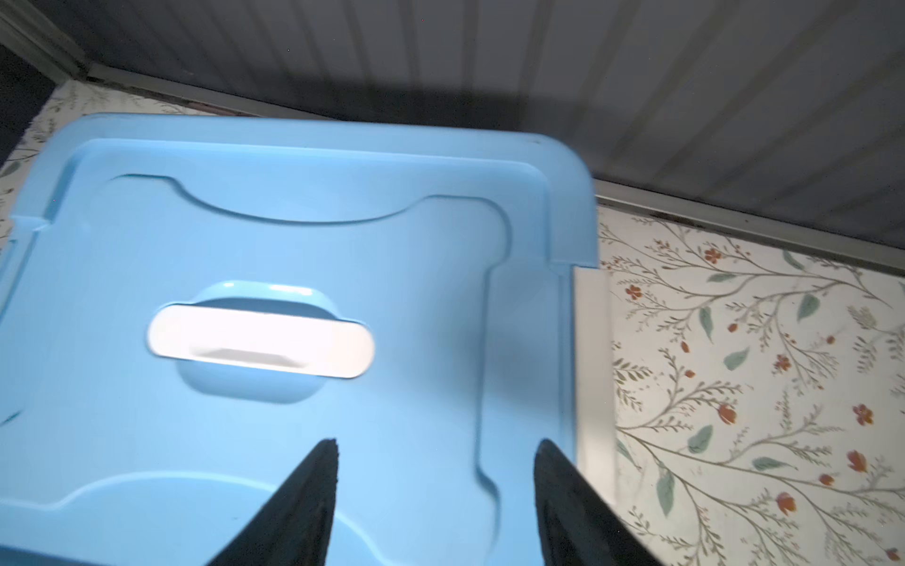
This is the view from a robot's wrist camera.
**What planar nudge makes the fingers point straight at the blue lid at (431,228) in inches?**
0.0 inches to the left and 1.3 inches up

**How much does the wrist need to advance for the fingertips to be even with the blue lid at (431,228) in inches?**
3.8 inches

